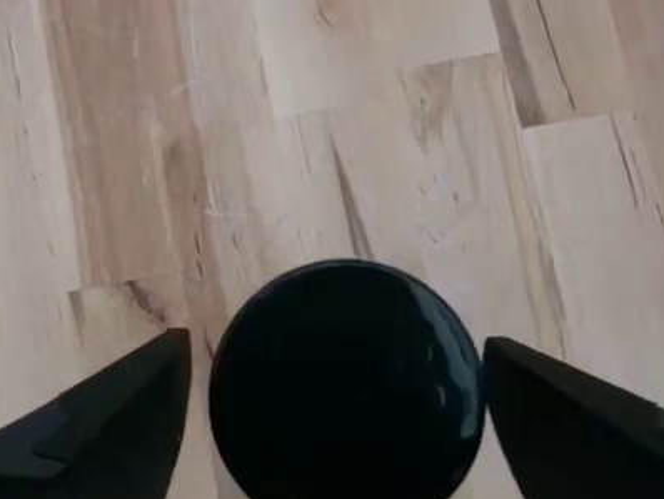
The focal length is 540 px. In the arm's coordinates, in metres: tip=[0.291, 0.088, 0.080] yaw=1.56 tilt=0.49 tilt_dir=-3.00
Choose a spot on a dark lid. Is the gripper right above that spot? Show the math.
Dark lid: at (346, 398)
Going straight down, the gripper lands at: (340, 356)
Gap right in the image ≈ 0.001 m
Gap up in the image ≈ -0.005 m
Image right, in the arm's axes = (cos(yaw), sin(yaw)) = (cos(1.56), sin(1.56)) = (0.011, 1.000)
Image up, in the arm's axes = (-sin(yaw), cos(yaw)) = (-1.000, 0.011)
Move = gap right × image right + gap up × image up = 0.001 × (0.011, 1.000) + (-0.005) × (-1.000, 0.011) = (0.005, 0.001) m
Goal = tip + move = (0.291, 0.088) + (0.005, 0.001) = (0.296, 0.089) m
Distance to move = √(0.005² + 0.001²) = 0.005 m
Lined up (within 0.02 m)? 0.005 < 0.02, so yes
